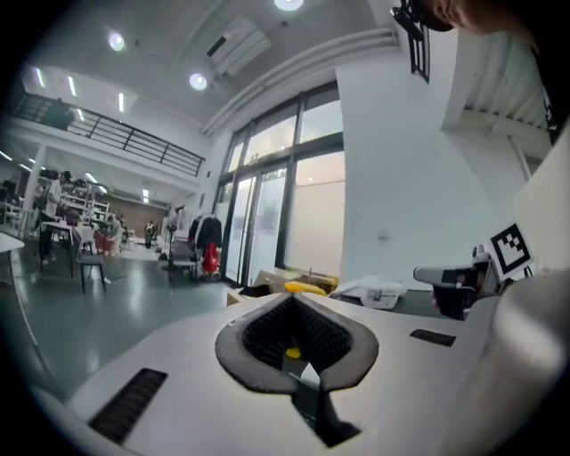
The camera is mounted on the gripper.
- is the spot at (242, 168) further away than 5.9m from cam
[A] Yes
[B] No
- [B]
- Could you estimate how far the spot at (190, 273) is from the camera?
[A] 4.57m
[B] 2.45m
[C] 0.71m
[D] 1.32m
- [B]
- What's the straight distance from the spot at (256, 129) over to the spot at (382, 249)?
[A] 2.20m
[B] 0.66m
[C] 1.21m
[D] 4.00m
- [D]
